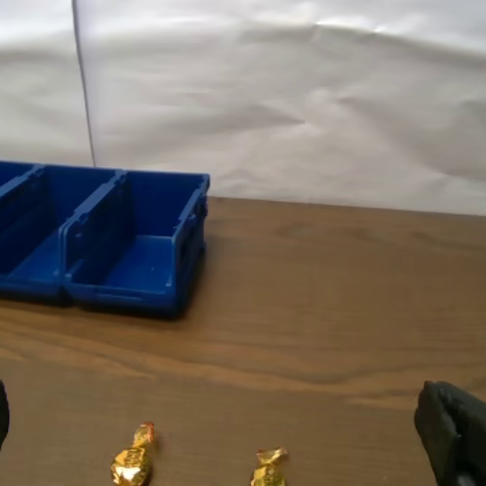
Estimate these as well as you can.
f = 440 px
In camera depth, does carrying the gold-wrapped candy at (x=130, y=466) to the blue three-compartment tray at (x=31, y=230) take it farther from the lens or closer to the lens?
farther
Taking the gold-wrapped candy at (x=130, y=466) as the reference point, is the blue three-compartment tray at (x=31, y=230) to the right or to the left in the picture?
left
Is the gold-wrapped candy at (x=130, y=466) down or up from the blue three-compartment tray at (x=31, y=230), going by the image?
down
